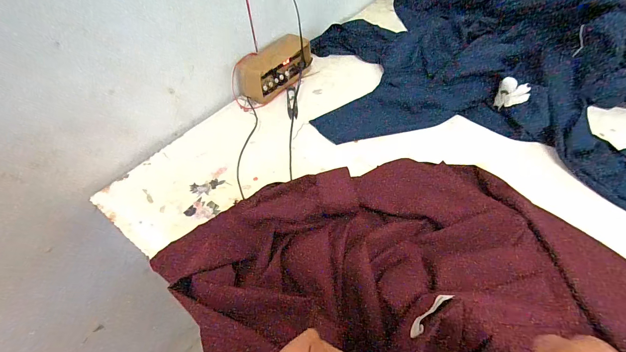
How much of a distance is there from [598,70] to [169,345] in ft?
4.563

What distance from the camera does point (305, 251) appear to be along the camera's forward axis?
15.92 inches

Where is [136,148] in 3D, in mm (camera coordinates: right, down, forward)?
(-344, -54, 581)

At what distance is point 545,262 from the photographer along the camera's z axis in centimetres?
36.0

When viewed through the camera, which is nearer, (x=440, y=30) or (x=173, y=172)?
(x=173, y=172)

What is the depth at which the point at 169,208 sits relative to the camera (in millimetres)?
515

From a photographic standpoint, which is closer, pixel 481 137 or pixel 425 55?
pixel 481 137

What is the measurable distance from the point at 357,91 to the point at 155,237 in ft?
1.648

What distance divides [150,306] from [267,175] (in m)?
0.726

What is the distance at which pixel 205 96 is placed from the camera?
0.641m

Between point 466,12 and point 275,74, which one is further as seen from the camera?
point 466,12

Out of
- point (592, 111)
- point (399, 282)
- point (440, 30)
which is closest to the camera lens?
point (399, 282)

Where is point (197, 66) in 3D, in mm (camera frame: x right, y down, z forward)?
(-233, -221, 602)

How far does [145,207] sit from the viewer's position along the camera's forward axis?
517 mm

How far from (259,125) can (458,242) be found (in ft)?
1.432

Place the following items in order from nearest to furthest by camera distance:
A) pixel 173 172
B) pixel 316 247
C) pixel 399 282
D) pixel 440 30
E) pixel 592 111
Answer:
pixel 399 282 < pixel 316 247 < pixel 173 172 < pixel 592 111 < pixel 440 30

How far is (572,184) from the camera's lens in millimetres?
500

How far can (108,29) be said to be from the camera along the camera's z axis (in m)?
0.450

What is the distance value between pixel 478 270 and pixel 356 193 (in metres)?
0.184

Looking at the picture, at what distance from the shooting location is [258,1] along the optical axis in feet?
2.125

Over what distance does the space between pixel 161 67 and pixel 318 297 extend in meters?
0.486

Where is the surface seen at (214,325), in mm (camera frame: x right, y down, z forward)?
(-115, 175, 349)

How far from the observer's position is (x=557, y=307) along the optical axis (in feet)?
1.091
